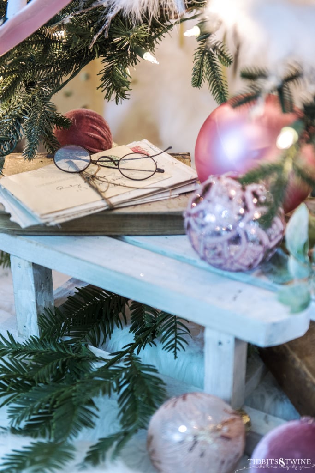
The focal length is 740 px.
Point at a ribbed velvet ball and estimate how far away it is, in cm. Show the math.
Location: (86, 131)
Endpoints: (56, 129), (112, 137)
Apparent size = sqrt((112 - 56)^2 + (137 - 129)^2) = 57 px
Physical size: about 6.8 cm
Distance from the camera = focal length * physical size / apparent size = 740 * 6.8 / 57 = 88.3 cm
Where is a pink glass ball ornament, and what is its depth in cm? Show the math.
Location: (232, 224)
Endpoints: (195, 191), (270, 257)
Apparent size = sqrt((270 - 195)^2 + (257 - 191)^2) = 100 px
Physical size: about 9.2 cm
Distance from the camera = focal length * physical size / apparent size = 740 * 9.2 / 100 = 68.1 cm
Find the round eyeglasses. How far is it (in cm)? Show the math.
Location: (123, 163)
Endpoints: (53, 157), (163, 169)
Apparent size = sqrt((163 - 53)^2 + (169 - 157)^2) = 111 px
Physical size: about 12.4 cm
Distance from the camera = focal length * physical size / apparent size = 740 * 12.4 / 111 = 82.7 cm
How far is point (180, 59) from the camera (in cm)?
105.7
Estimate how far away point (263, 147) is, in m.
0.720
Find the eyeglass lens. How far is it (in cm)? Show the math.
Location: (137, 166)
Endpoints: (118, 164), (156, 167)
Apparent size = sqrt((156 - 118)^2 + (167 - 164)^2) = 38 px
Physical size: about 4.3 cm
Distance from the camera = focal length * physical size / apparent size = 740 * 4.3 / 38 = 83.7 cm
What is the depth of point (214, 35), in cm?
83.3
